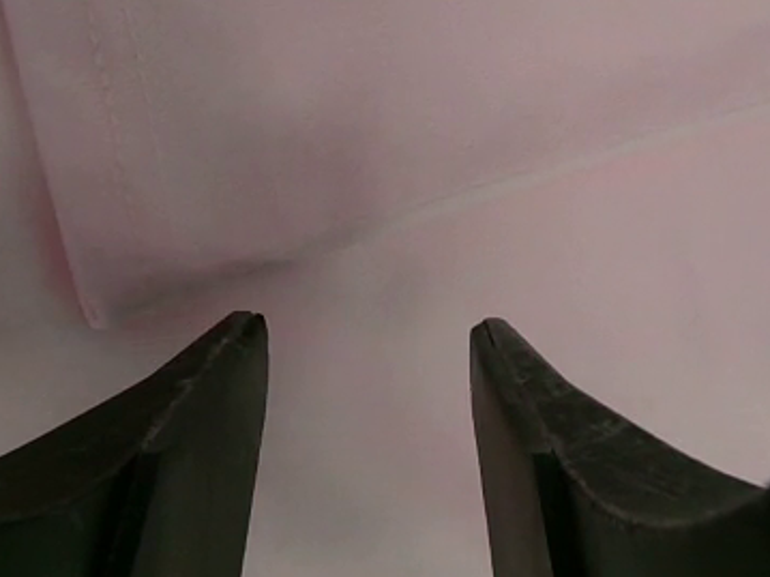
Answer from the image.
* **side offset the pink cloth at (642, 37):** 2.4in to the right
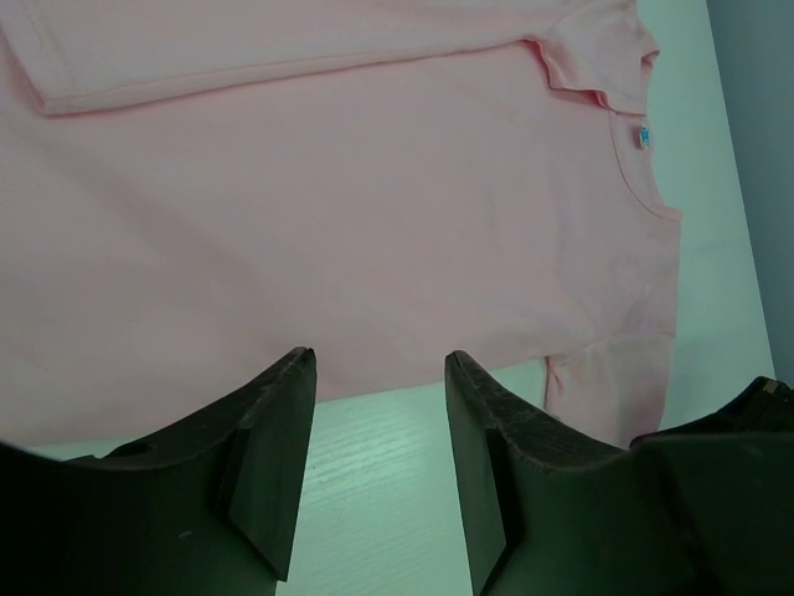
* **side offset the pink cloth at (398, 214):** 0.2in to the right
